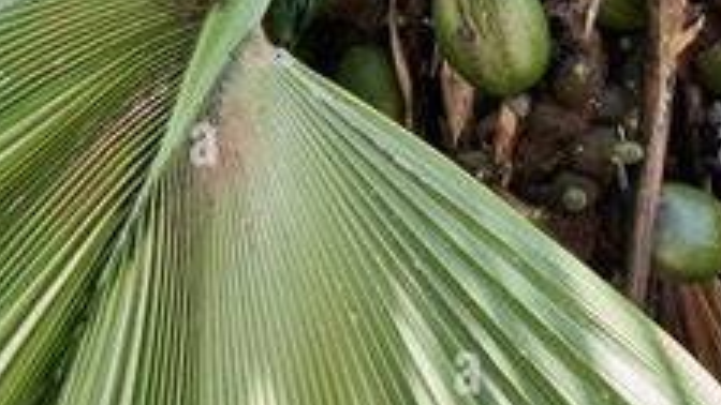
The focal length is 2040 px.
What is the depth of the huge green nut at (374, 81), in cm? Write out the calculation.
Edges: (335, 67), (404, 111)
Physical size ≈ 7.4 cm
Apparent size = √((404 - 335)² + (111 - 67)²) = 82 px
Depth = focal length · physical size / apparent size = 2040 · 7.4 / 82 = 184.1 cm
